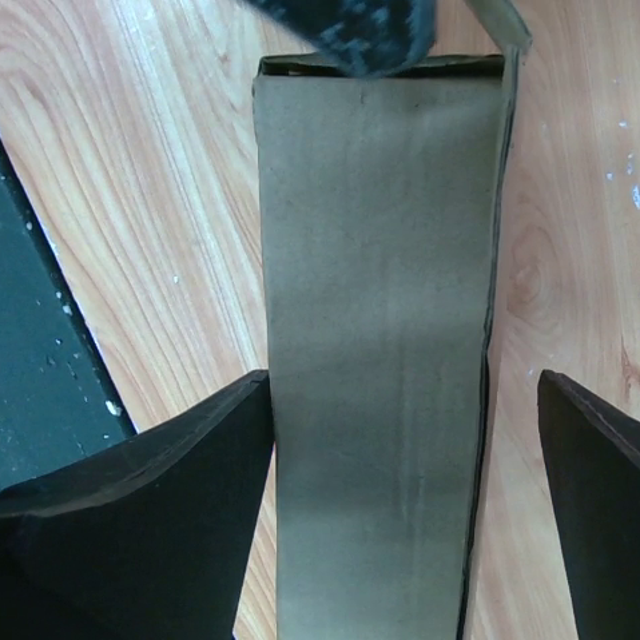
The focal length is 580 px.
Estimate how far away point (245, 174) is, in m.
0.20
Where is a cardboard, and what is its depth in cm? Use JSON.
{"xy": [382, 151], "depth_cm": 10.8}
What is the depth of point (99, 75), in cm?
18.6
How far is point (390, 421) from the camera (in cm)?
12.8
